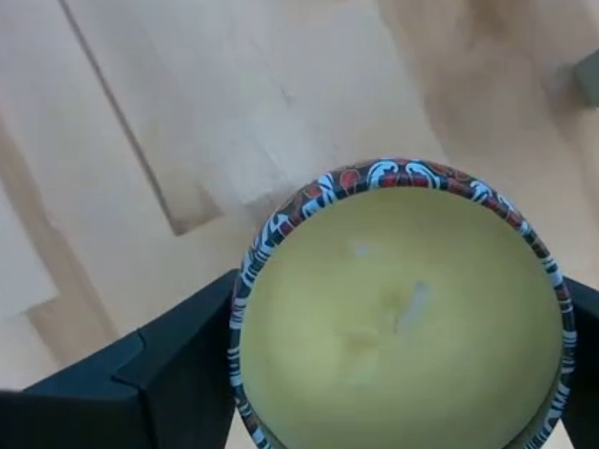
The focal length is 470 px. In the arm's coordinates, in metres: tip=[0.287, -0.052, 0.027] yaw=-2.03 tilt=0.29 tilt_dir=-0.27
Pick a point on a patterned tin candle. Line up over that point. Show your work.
Patterned tin candle: at (404, 326)
Spot straight below the gripper: (398, 293)
Offset right in the image ≈ 0.000 m
Offset up in the image ≈ -0.001 m
Image right, in the arm's axes = (cos(yaw), sin(yaw)) = (cos(-2.03), sin(-2.03)) = (-0.443, -0.896)
Image up, in the arm's axes = (-sin(yaw), cos(yaw)) = (0.896, -0.443)
Move = offset right * image right + offset up * image up = 0.000 * (-0.443, -0.896) + (-0.001) * (0.896, -0.443) = (-0.001, 0.000) m
Goal = tip + move = (0.287, -0.052) + (-0.001, 0.000) = (0.286, -0.052) m
Length of the move = sqrt((-0.001)^2 + 0.000^2) = 0.001 m
Already lined up (within 0.02 m)? 0.001 < 0.02, so yes
